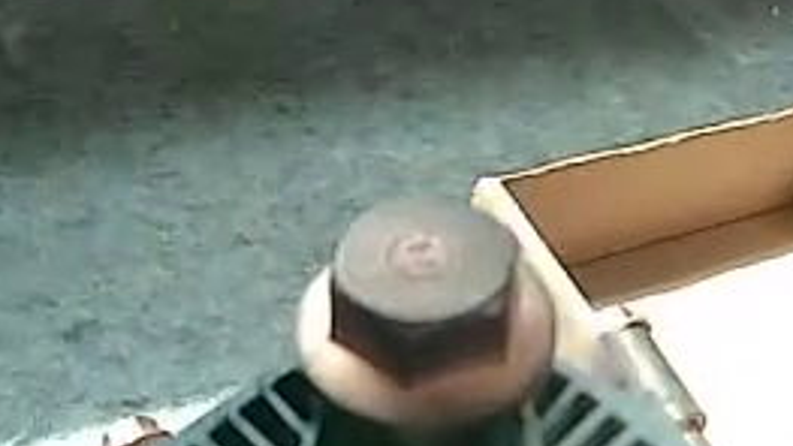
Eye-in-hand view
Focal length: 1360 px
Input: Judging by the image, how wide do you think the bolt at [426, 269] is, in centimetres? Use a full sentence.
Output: The bolt at [426, 269] is roughly 1.5 cm across.
